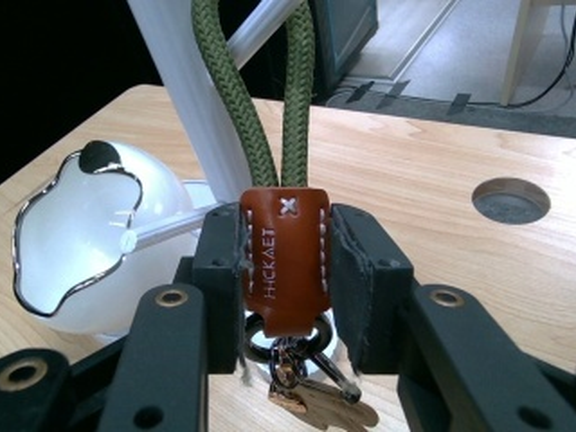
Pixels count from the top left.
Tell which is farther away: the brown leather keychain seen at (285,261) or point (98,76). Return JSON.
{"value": "point (98,76)"}

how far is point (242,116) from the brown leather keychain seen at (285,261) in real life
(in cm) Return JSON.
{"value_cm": 3.8}

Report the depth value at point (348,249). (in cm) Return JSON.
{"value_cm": 8.5}

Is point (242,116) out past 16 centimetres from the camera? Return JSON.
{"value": false}

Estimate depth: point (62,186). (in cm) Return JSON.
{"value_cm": 28.6}

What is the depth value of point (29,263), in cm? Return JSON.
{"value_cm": 26.9}

